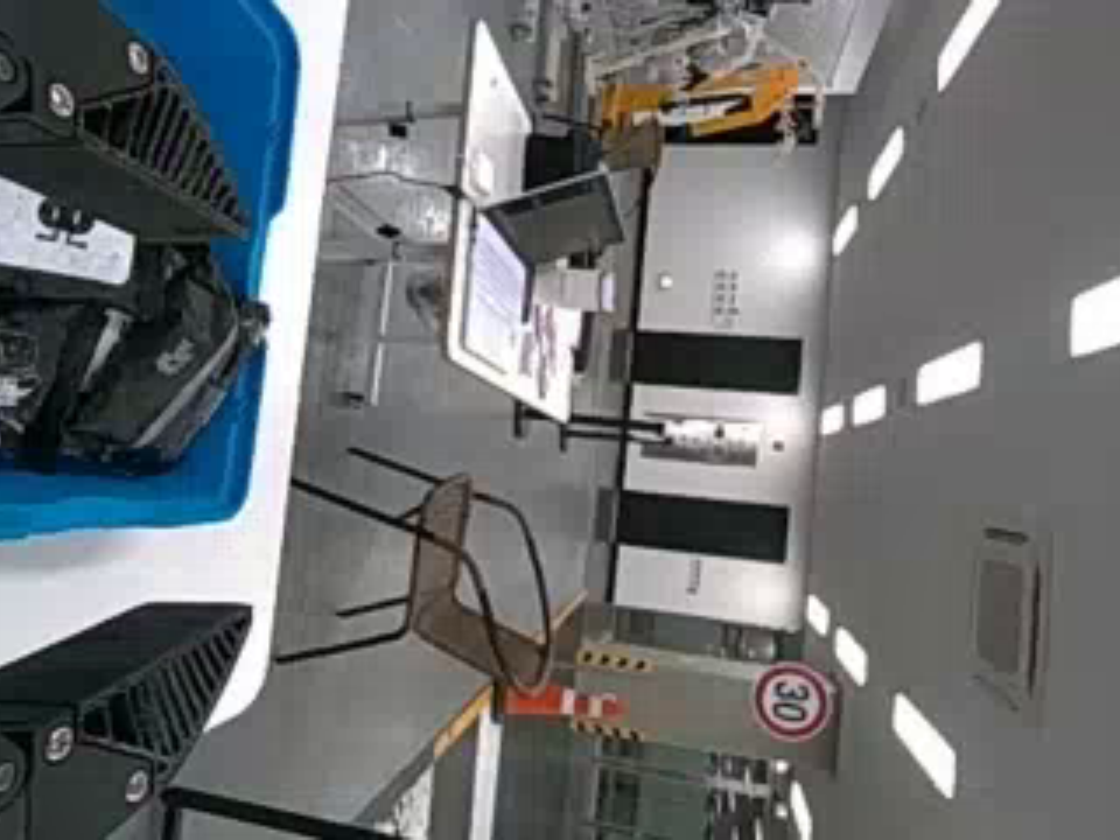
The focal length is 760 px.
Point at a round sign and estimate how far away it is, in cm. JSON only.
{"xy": [789, 694], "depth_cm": 453.1}
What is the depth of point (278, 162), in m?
0.494
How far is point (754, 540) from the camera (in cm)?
925.3
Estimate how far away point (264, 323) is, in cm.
47.3
